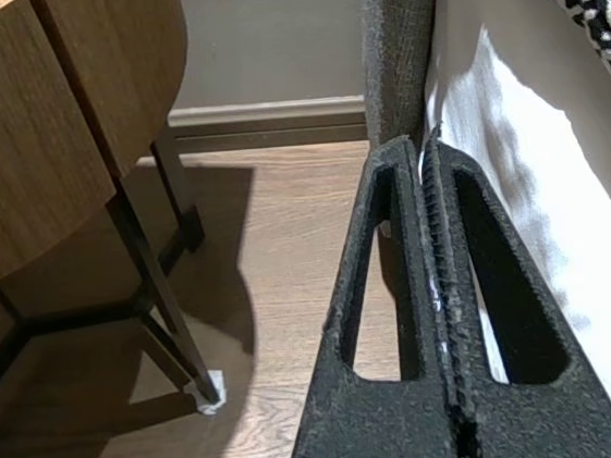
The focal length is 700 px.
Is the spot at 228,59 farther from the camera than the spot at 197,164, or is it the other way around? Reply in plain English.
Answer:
Comparing how far the spot at 228,59 and the spot at 197,164 are from the camera, the farther is the spot at 197,164.
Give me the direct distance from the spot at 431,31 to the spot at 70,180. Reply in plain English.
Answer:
The vector from the spot at 431,31 to the spot at 70,180 has a length of 259 mm.
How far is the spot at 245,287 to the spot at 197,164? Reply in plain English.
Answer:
As the crow flies, the spot at 245,287 to the spot at 197,164 is 246 mm.
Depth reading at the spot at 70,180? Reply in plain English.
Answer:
From the lens, the spot at 70,180 is about 420 mm away.
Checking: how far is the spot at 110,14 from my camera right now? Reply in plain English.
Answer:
Seen from the camera, the spot at 110,14 lies at a depth of 399 mm.
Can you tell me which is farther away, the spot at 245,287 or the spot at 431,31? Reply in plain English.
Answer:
In this photo, of the spot at 245,287 and the spot at 431,31, the more distant one is the spot at 245,287.
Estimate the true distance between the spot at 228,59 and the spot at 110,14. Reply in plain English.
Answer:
Taking depth into account, the spot at 228,59 and the spot at 110,14 are 540 mm apart.
